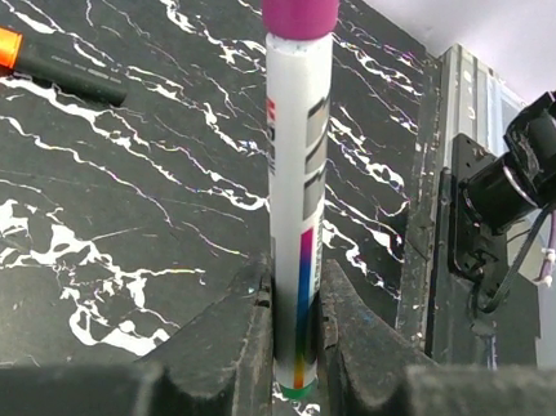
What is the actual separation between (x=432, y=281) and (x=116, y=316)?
275 millimetres

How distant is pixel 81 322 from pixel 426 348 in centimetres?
26.2

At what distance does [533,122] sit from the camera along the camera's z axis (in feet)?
1.565

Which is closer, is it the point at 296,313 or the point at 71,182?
the point at 296,313

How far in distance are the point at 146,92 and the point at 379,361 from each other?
0.379 m

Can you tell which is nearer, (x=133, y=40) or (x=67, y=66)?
(x=67, y=66)

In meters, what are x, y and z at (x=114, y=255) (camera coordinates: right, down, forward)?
(-0.098, 0.029, 0.340)

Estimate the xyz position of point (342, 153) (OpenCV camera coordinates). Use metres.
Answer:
(0.059, -0.049, 0.506)

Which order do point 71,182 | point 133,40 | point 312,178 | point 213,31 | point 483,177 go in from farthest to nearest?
point 483,177
point 213,31
point 133,40
point 71,182
point 312,178

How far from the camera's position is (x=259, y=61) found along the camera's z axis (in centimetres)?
51.4

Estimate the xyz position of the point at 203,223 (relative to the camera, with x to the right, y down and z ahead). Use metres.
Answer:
(-0.051, 0.010, 0.386)

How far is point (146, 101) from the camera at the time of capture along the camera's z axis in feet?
1.371

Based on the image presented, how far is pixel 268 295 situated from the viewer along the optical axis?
0.370ft

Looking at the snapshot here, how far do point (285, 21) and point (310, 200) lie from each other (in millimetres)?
35

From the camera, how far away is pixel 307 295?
118 mm

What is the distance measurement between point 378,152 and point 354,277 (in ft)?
0.503

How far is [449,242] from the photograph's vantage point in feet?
1.691

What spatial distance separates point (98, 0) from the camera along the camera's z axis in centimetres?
44.7

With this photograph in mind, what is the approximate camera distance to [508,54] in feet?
2.434

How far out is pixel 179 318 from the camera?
341 millimetres

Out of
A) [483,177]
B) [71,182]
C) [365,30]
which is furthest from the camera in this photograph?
[365,30]

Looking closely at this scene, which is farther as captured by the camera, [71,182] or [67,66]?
[67,66]
